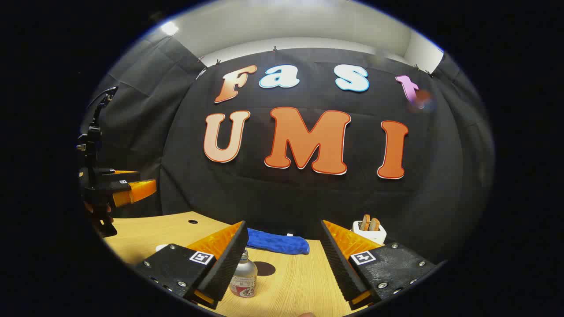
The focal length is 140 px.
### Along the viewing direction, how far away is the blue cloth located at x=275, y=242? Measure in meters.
Around 0.477 meters.

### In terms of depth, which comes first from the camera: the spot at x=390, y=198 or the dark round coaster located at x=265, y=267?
The dark round coaster located at x=265, y=267.

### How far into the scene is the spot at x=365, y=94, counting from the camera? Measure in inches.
Around 21.7 inches.

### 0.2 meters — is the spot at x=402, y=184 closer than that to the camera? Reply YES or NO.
NO.

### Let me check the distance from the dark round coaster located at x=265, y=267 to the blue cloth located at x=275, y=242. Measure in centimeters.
Around 16.0 centimeters.

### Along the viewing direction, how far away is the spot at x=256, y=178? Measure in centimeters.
Around 59.1 centimeters.

